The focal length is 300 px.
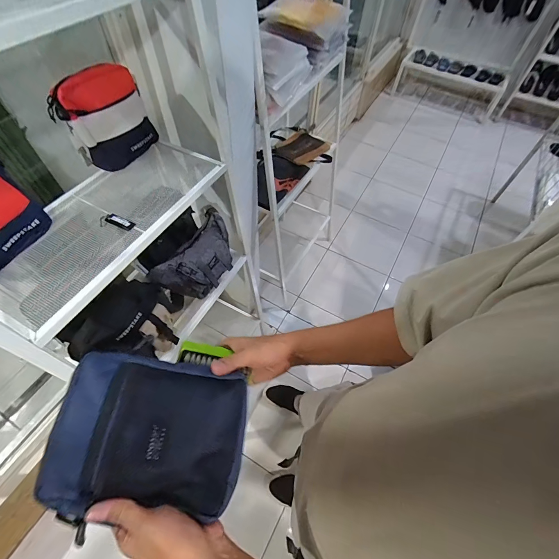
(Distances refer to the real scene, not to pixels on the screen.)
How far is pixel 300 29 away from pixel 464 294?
3.348 ft

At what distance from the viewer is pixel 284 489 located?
118.0 cm

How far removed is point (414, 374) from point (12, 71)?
1164 mm

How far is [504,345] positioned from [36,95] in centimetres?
119.2

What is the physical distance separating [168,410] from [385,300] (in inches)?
61.89

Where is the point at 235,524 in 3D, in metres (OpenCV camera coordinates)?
(-0.171, 0.943, 1.156)

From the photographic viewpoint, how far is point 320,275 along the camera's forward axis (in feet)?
5.599

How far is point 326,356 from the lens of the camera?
0.448 meters

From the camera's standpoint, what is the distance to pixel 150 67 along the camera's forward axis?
0.711m

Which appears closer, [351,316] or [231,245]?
[231,245]

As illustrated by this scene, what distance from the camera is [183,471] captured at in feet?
1.061

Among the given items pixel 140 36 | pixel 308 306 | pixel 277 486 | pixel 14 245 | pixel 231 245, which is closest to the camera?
pixel 14 245

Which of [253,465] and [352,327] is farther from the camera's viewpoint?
[253,465]

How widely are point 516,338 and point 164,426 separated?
0.336m

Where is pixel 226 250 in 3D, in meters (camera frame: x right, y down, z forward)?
(-0.167, -0.091, 0.940)

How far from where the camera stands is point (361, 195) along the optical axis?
219.7 cm

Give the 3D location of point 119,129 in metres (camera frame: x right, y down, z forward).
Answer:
(-0.345, -0.323, 0.648)

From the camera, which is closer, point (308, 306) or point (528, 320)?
point (528, 320)

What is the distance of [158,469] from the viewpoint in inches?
12.51

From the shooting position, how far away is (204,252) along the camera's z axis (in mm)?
881

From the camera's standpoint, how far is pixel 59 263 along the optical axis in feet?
2.422

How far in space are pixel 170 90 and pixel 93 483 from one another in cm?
80.1

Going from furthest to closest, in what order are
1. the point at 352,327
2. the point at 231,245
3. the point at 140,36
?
the point at 231,245 → the point at 140,36 → the point at 352,327
